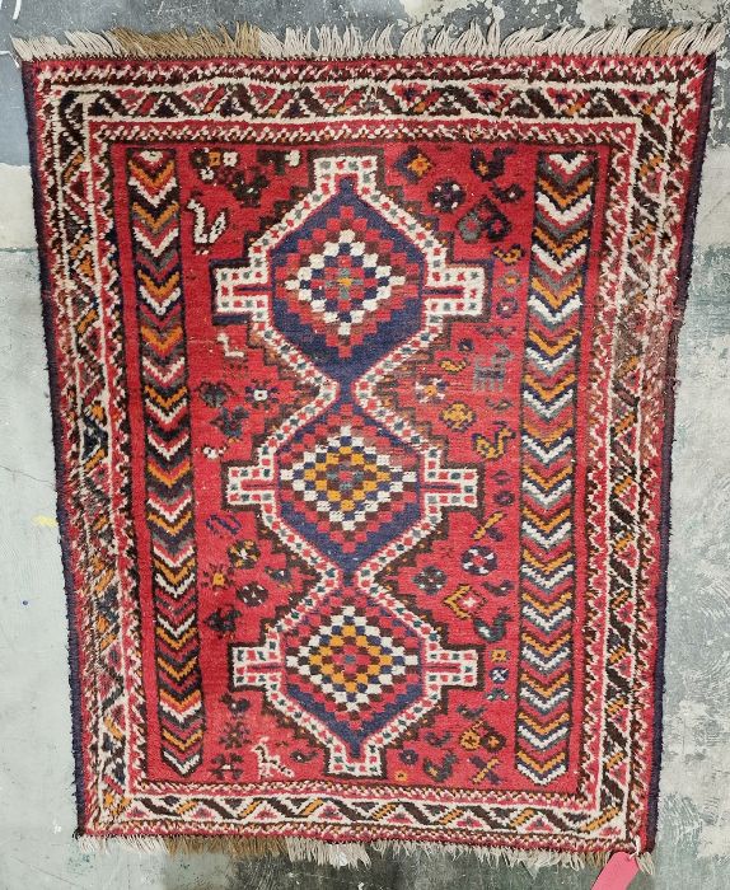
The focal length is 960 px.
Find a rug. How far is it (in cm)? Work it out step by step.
Location: (366, 426)
Edge pixels: (354, 32), (360, 858)
Size in pixels = sqrt((360 - 354)^2 + (858 - 32)^2) = 826 px
Physical size: about 156.0 cm
Depth = focal length * physical size / size in pixels = 960 * 156.0 / 826 = 181.3 cm
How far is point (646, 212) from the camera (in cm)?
173.8
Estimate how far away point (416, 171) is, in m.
1.746
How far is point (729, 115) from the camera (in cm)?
173.8
